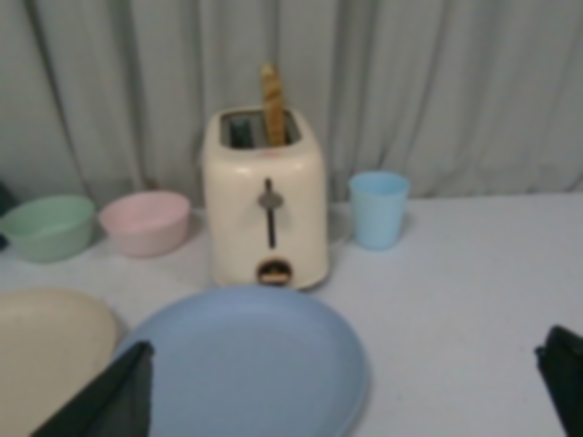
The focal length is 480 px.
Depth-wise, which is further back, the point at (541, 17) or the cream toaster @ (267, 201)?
Looks like the point at (541, 17).
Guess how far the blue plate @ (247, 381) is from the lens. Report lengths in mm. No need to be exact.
Maybe 425 mm.
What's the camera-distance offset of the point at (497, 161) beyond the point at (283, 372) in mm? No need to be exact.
Approximately 284 mm.
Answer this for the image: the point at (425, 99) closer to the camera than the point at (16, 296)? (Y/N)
N
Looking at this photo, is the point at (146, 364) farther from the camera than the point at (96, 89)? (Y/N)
N
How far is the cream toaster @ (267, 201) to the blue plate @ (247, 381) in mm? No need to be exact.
167 mm or so.
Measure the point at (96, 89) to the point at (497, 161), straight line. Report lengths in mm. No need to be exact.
Just about 578 mm.
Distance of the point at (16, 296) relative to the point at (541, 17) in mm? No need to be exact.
About 711 mm, straight-line.
